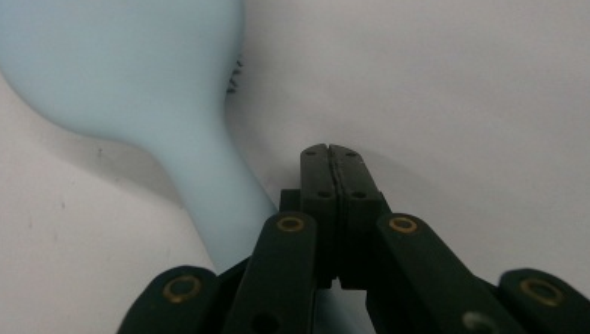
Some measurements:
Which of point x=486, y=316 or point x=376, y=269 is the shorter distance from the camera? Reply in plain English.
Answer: Point x=486, y=316 is nearer.
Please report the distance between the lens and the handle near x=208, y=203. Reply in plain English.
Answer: It's roughly 0.090 m from the lens.
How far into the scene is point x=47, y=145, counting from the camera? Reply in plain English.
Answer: Looks like 0.122 m.
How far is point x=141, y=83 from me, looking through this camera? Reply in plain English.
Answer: I'd say 0.087 m.
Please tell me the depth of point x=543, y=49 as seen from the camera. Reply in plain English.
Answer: The camera is 0.117 m from point x=543, y=49.
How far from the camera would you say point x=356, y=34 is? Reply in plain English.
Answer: 0.122 m or so.
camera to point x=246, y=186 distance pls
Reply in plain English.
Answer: I'd estimate 0.091 m.
